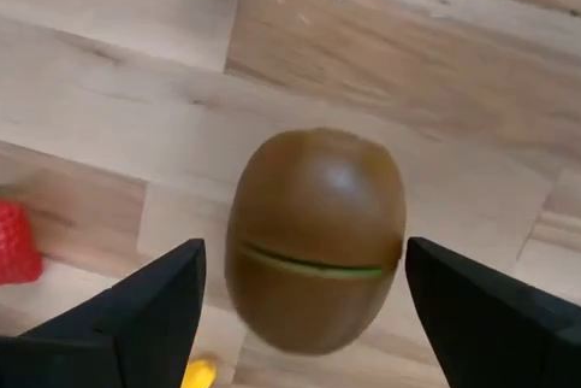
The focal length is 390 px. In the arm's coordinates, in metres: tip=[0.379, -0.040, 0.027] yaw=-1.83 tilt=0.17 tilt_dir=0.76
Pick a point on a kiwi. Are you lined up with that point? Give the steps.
Kiwi: pixel (316, 237)
Going straight down, the gripper lands at: (311, 252)
Error right in the image ≈ 0.002 m
Error up in the image ≈ 0.009 m
Image right, in the arm's axes = (cos(yaw), sin(yaw)) = (cos(-1.83), sin(-1.83)) = (-0.256, -0.967)
Image up, in the arm's axes = (-sin(yaw), cos(yaw)) = (0.967, -0.256)
Move = error right × image right + error up × image up = 0.002 × (-0.256, -0.967) + 0.009 × (0.967, -0.256) = (0.008, -0.004) m
Goal = tip + move = (0.379, -0.040) + (0.008, -0.004) = (0.387, -0.044) m
Length of the move = √(0.008² + (-0.004)²) = 0.009 m
Lined up (within 0.02 m)? 0.009 < 0.02, so yes
